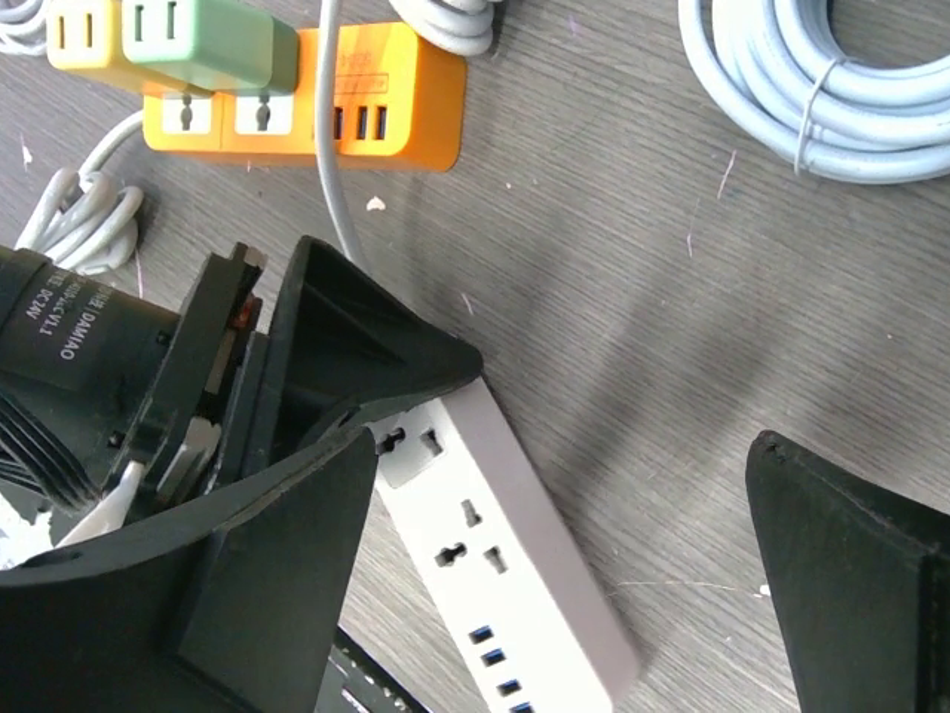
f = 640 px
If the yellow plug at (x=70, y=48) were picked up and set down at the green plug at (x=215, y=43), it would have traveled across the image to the right.
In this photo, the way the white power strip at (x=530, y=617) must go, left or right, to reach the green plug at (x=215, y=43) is left.
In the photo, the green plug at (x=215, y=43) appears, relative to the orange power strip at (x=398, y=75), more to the left.
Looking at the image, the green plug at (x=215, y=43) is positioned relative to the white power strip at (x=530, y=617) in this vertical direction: up.
